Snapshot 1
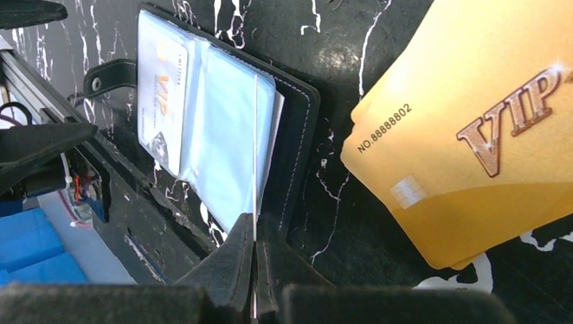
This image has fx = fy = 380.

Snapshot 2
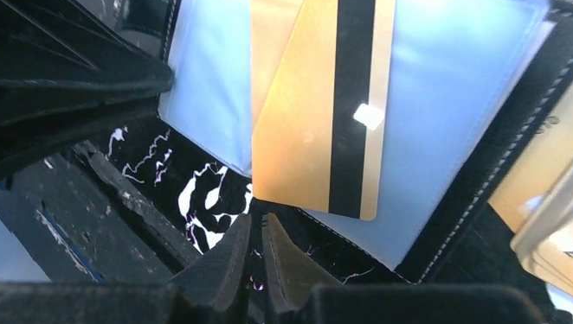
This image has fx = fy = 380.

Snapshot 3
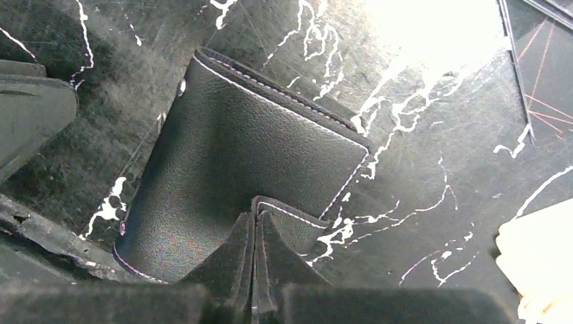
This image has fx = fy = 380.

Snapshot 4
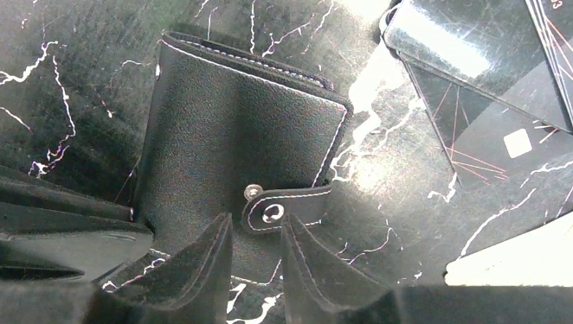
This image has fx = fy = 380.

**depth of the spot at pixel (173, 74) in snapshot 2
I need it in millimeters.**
175 millimeters from the camera.

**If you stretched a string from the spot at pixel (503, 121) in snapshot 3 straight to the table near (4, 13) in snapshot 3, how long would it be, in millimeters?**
Looks like 201 millimeters.

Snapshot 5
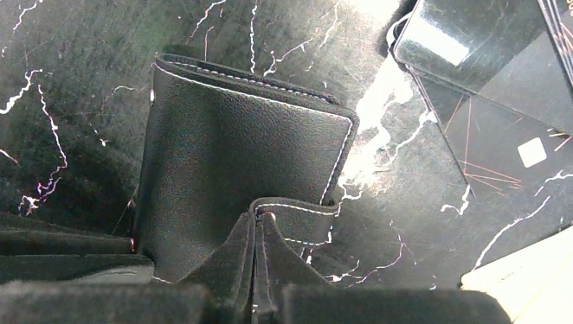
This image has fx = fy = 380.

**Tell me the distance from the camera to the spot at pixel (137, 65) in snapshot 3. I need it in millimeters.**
145 millimeters, roughly.

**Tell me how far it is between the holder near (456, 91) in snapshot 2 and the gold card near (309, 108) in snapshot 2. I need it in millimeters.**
I'd say 50 millimeters.

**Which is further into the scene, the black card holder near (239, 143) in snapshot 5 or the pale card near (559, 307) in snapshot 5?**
The pale card is the more distant one.

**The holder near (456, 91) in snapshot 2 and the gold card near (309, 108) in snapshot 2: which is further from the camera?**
The gold card is further away.

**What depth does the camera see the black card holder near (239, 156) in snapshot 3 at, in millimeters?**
It's 147 millimeters away.

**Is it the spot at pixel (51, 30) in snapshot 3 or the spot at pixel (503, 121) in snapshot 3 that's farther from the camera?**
It would be the spot at pixel (503, 121) in snapshot 3.

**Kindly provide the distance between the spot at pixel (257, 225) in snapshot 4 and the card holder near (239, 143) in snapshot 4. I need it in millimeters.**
About 39 millimeters apart.

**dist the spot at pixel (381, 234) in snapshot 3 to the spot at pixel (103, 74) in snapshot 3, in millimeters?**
I get 143 millimeters.

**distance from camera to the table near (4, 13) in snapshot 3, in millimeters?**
It's 134 millimeters away.

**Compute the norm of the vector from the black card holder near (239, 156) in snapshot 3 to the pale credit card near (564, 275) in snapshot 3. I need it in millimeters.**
~173 millimeters

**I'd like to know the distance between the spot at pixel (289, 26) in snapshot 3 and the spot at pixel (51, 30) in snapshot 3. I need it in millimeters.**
My estimate is 91 millimeters.

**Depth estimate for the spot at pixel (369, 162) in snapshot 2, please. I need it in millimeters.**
About 140 millimeters.

